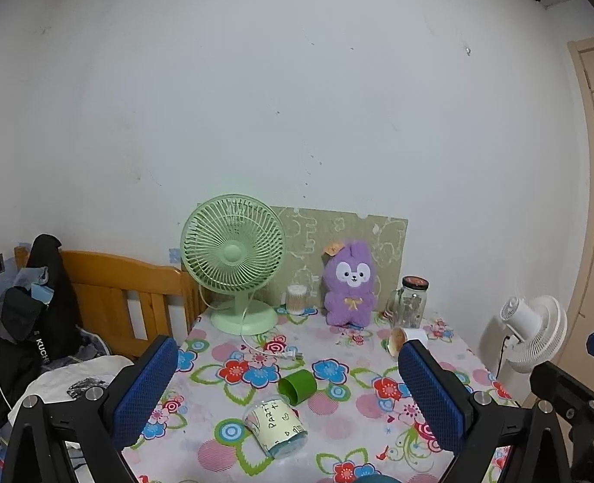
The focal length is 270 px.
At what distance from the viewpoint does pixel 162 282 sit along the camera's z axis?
2.292 ft

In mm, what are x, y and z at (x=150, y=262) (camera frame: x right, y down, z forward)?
(-448, 58, 725)

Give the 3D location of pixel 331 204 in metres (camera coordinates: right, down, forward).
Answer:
(0.093, -0.101, 0.709)

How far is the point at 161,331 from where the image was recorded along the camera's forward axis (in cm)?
73.9

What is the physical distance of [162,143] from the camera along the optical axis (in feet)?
2.150

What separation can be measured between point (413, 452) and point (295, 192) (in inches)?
25.07

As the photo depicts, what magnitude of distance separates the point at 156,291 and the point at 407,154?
82.8 cm

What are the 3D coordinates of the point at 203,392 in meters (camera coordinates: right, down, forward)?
(-0.161, 0.260, 0.387)

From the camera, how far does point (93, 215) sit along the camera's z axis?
0.686 metres

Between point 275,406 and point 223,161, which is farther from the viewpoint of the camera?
point 223,161

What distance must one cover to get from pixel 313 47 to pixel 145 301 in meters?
0.905

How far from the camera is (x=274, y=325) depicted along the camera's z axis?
2.121ft

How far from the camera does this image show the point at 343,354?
0.538 metres

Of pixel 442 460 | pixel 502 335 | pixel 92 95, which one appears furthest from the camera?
pixel 502 335

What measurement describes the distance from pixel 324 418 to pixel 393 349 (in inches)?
10.19

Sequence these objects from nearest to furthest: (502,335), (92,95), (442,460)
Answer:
(442,460) < (92,95) < (502,335)

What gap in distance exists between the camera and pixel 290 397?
0.393 metres

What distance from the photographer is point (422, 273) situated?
0.753m

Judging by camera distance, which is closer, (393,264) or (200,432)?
(200,432)

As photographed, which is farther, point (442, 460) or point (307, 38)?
point (307, 38)

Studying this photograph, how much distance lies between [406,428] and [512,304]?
0.639 m

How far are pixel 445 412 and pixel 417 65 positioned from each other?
0.876 m

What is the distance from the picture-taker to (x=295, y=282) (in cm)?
75.0
